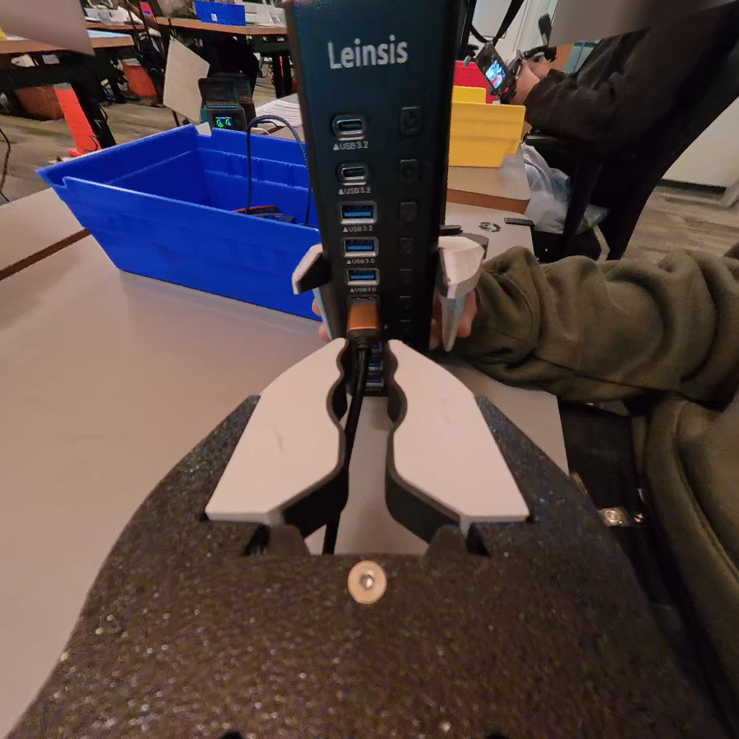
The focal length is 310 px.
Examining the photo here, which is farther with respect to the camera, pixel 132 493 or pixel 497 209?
pixel 497 209

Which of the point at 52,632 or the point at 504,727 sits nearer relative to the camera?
the point at 504,727

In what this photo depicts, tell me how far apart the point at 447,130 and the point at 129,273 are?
396mm

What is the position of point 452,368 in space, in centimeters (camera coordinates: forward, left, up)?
(29.1, -7.8, 0.1)

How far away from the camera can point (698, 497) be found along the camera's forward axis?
18.9cm

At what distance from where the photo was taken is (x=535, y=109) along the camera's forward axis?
2.294 ft

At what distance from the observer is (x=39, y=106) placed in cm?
313.4

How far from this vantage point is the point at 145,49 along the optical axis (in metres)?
3.463

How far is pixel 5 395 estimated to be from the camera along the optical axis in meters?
0.244

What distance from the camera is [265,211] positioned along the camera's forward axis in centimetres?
38.9

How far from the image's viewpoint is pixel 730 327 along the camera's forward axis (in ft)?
0.785

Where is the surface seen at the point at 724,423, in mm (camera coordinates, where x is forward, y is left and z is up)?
(197, -225, -35)

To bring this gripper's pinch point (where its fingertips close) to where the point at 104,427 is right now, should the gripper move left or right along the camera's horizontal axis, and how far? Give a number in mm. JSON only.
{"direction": "left", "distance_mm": 197}

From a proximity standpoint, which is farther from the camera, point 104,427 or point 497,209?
point 497,209

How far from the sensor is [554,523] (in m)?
0.061

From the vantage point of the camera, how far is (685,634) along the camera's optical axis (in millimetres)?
184

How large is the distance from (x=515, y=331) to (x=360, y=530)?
7.54 inches

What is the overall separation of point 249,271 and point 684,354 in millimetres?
379

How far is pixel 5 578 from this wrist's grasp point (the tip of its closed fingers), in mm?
234

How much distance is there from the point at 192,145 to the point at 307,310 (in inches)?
12.39

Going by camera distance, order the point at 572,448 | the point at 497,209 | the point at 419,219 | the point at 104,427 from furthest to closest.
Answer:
the point at 497,209
the point at 572,448
the point at 104,427
the point at 419,219

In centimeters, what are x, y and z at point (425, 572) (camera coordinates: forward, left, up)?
(5.0, -0.9, -3.3)

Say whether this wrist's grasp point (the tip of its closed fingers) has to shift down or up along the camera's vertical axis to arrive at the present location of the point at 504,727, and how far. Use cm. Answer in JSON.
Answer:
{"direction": "down", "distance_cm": 5.3}

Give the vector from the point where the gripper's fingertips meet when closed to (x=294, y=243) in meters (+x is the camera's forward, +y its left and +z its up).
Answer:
(0.108, 0.060, 0.091)

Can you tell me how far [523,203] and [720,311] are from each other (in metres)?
0.383

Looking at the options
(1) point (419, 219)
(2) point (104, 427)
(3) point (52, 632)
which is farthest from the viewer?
(2) point (104, 427)

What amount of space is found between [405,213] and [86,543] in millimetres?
250
